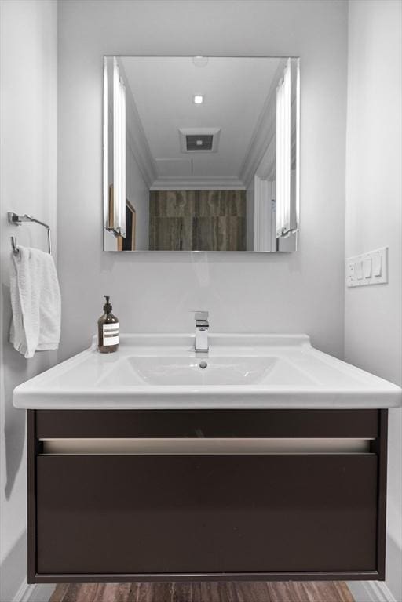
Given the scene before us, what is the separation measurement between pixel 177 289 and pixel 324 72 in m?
1.02

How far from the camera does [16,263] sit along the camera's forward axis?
105 centimetres

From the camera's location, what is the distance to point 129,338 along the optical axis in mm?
1416

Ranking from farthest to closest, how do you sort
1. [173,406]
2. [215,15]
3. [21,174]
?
[215,15] → [21,174] → [173,406]

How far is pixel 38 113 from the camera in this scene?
50.6 inches

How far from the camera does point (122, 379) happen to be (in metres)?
1.12

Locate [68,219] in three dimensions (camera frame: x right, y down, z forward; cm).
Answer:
(-51, -32, 145)

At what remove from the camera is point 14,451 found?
3.69ft

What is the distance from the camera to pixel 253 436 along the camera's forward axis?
80 cm

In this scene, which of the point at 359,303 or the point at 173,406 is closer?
the point at 173,406

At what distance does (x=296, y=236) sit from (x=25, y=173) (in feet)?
3.22

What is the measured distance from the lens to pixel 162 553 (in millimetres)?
799

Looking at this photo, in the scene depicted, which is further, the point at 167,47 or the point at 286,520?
the point at 167,47

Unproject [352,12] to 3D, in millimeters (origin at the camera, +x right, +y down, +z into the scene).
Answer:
(573, -1091, 1408)

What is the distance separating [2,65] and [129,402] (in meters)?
1.01

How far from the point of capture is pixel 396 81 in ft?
3.60

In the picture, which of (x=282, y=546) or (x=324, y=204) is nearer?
(x=282, y=546)

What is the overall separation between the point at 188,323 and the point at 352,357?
631mm

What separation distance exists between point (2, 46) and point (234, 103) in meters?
0.79

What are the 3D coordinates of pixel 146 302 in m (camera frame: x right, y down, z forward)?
(-0.21, 0.01, 1.46)

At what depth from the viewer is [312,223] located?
57.9 inches

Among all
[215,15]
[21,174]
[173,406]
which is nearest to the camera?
[173,406]

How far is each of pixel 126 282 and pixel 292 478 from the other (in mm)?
937
